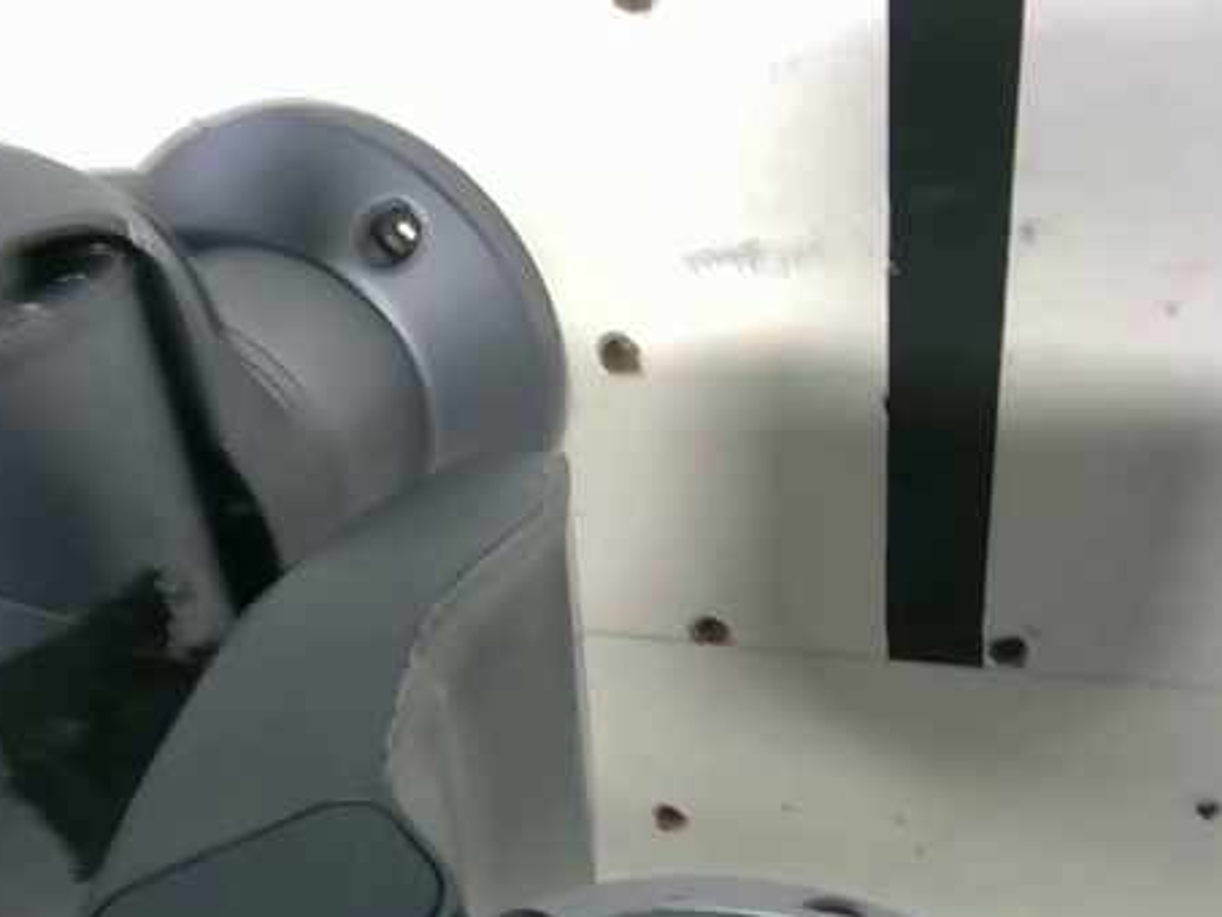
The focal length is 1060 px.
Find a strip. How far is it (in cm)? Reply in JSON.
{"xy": [950, 288], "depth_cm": 18.7}
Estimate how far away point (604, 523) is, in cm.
24.0
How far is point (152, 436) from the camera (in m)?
0.139
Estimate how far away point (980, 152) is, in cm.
17.3
